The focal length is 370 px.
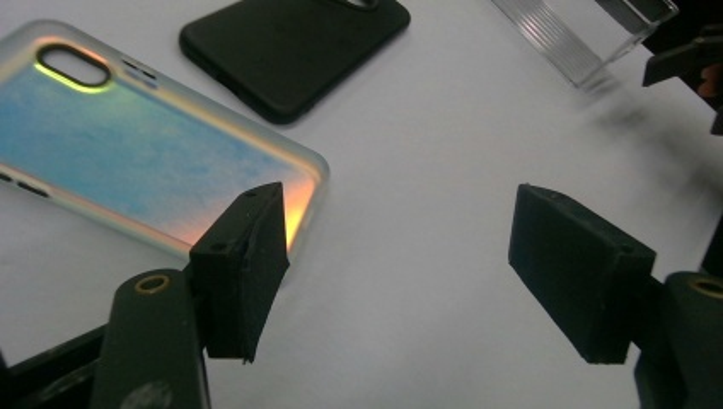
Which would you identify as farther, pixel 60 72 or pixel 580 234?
pixel 60 72

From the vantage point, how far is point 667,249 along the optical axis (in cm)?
28.4

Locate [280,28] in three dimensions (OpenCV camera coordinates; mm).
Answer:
(-49, -106, 222)

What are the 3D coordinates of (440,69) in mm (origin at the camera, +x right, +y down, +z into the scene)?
(61, -104, 283)

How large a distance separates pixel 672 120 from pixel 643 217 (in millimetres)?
184

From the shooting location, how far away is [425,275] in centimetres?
19.0

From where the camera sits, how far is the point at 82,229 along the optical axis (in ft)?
0.46

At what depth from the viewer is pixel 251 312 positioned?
0.08 m

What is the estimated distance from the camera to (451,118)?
0.26 metres

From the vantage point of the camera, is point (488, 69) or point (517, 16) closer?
point (488, 69)

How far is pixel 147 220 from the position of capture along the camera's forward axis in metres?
0.15

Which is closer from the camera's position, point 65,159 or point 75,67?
point 65,159

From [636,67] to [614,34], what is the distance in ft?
0.17

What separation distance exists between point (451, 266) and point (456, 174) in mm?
64

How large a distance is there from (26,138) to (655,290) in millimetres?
211

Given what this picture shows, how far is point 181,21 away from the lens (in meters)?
0.21

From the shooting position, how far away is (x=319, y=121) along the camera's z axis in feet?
0.69

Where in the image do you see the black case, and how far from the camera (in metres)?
[299, 38], 0.224 metres
